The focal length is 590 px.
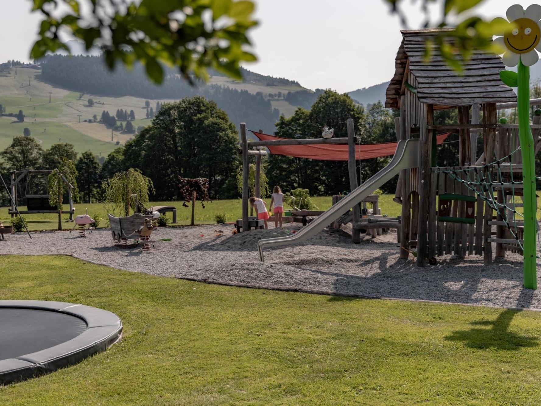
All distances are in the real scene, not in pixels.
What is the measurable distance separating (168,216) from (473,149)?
65.4ft

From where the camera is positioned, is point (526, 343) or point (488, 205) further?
point (488, 205)

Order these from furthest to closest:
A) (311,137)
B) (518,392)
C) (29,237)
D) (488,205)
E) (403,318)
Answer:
(311,137), (29,237), (488,205), (403,318), (518,392)

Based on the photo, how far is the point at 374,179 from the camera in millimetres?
9840

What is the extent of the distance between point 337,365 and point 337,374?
197 mm

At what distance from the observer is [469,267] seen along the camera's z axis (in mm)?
9930

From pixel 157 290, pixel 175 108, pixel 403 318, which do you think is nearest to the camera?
pixel 403 318

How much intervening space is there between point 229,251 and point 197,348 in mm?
7486

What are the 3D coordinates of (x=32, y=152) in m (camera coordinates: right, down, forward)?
(-21.88, -4.67, 54.30)

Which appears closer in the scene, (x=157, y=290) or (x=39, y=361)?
(x=39, y=361)

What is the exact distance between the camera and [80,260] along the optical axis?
11845 millimetres

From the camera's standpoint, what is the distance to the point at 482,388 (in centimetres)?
422

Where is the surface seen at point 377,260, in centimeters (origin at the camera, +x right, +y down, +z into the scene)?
(202, 109, 1104)

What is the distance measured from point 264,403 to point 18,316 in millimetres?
3724

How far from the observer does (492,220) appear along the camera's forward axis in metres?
9.99

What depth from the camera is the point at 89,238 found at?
16.5 meters

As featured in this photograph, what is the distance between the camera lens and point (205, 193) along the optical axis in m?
19.9

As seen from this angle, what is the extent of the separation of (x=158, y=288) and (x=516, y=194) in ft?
21.0

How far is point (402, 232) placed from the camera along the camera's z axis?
36.9ft

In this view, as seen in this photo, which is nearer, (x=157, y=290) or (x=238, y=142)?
(x=157, y=290)

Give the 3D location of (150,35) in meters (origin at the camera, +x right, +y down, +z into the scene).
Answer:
(-0.26, -0.36, 1.27)

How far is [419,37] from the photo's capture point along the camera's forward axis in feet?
35.5

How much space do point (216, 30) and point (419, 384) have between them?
3.66 meters
